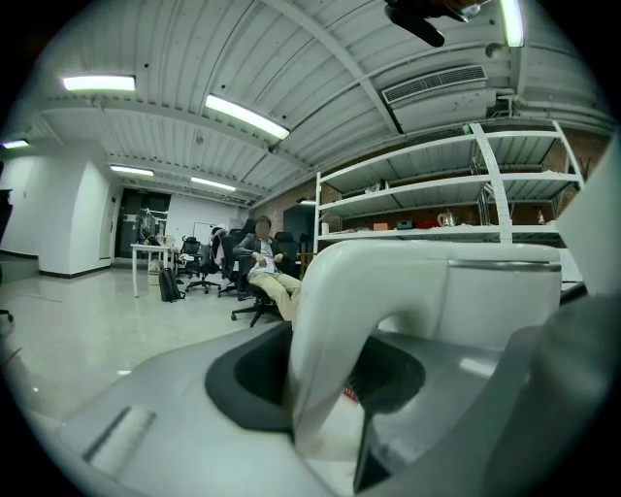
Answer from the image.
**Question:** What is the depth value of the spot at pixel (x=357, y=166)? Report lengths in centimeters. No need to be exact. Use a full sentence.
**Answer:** From the lens, the spot at pixel (x=357, y=166) is about 150 centimeters away.

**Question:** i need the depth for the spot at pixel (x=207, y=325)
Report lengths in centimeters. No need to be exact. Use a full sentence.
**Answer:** Along the camera's viewing axis, the spot at pixel (x=207, y=325) is 113 centimeters out.

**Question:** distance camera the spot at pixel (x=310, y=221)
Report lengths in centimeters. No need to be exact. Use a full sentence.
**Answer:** Seen from the camera, the spot at pixel (x=310, y=221) lies at a depth of 228 centimeters.

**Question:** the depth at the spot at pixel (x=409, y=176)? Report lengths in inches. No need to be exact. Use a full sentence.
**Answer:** The spot at pixel (x=409, y=176) has a depth from the camera of 60 inches.

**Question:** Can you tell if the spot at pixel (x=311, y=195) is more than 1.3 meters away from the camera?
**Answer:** Yes.

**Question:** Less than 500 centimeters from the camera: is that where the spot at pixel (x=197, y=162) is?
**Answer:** Yes.

